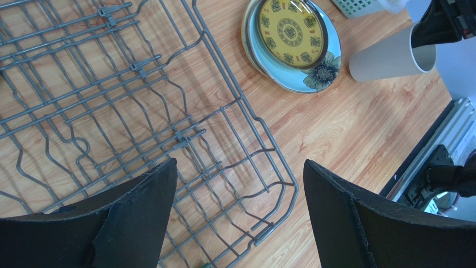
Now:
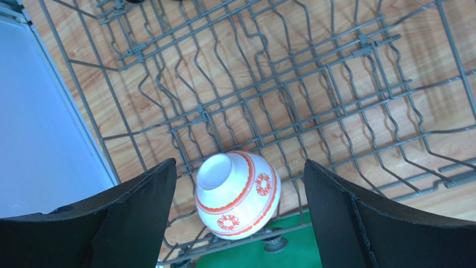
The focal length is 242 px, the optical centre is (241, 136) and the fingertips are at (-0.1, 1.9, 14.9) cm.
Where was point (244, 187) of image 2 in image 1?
out of view
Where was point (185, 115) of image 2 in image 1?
out of view
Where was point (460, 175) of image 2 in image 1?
[261, 232]
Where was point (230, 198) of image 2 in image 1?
out of view
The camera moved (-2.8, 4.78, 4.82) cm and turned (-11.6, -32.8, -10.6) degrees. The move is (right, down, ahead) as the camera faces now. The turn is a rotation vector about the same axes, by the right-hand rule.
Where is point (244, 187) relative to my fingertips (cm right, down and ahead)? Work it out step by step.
Match in image 1: out of view, so can't triangulate
Estimated depth ≈ 26.2 cm
Right of the camera = (x - centre x) * depth / focal length = (244 - 241) * 26.2 / 242 = 0.3 cm
Down from the camera = (y - centre y) * depth / focal length = (187 - 136) * 26.2 / 242 = 5.5 cm
From the fingertips = (right, down, depth) - fingertips = (0.3, 5.5, 26.2) - (-0.1, 1.9, 14.9) = (0.4, 3.6, 11.3) cm
Between the fingers? no
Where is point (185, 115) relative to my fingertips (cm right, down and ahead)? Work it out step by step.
Match in image 1: out of view, so can't triangulate
Estimated depth ≈ 35.4 cm
Right of the camera = (x - centre x) * depth / focal length = (185 - 241) * 35.4 / 242 = -8.2 cm
Down from the camera = (y - centre y) * depth / focal length = (115 - 136) * 35.4 / 242 = -3.1 cm
From the fingertips = (right, down, depth) - fingertips = (-8.2, -3.1, 35.4) - (-0.1, 1.9, 14.9) = (-8.1, -5.0, 20.5) cm
Between the fingers? no
